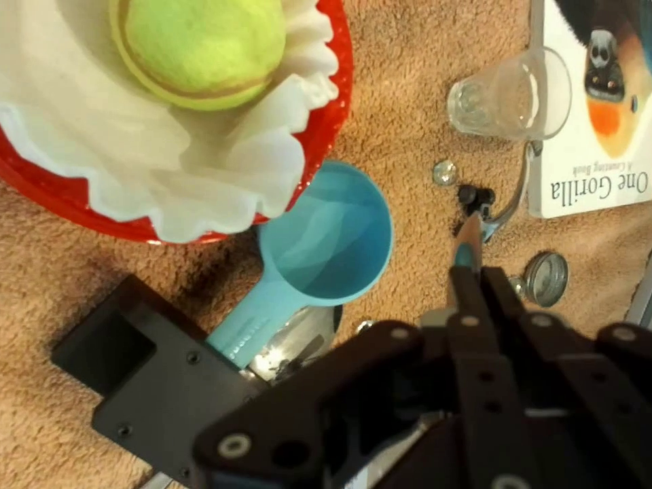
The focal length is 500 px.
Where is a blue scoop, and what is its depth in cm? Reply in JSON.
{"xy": [327, 242], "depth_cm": 27.6}
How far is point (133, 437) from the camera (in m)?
0.189
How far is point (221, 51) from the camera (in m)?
0.180
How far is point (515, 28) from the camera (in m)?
0.343
